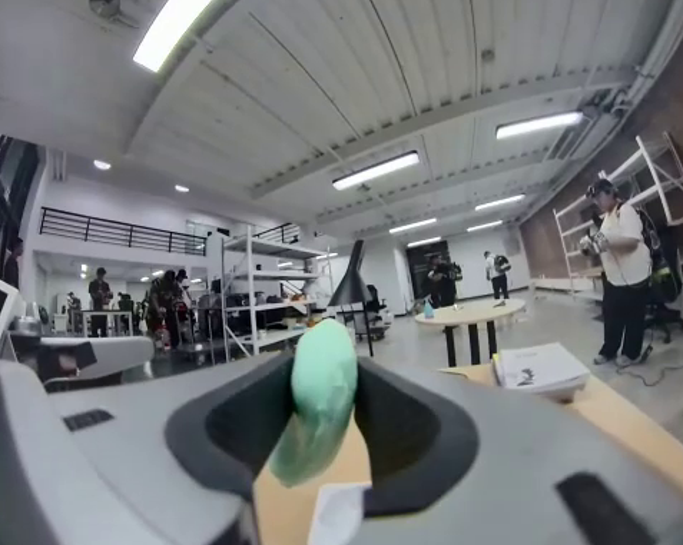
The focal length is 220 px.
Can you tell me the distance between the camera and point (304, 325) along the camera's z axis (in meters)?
3.464

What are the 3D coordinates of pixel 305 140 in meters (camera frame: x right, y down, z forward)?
(-0.436, -1.658, 2.388)

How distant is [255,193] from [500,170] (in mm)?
4537

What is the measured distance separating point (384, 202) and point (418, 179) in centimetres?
86.9

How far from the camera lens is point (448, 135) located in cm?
255.4

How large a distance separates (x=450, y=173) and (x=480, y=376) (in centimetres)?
417.8

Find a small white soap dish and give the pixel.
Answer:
[340, 517]

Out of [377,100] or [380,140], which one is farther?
[380,140]

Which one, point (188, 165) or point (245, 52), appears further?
point (188, 165)

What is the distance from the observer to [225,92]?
4.706ft

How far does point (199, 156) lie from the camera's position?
2.249 meters

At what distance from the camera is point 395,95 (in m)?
1.806

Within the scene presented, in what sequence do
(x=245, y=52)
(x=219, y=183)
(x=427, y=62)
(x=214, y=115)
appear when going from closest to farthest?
1. (x=245, y=52)
2. (x=427, y=62)
3. (x=214, y=115)
4. (x=219, y=183)

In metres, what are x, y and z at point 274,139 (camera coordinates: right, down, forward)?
(-0.816, -1.631, 2.265)

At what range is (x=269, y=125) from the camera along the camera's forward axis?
201.1 cm

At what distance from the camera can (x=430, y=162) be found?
3.249 m

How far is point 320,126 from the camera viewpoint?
7.122 ft

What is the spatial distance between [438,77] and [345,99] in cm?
100.0
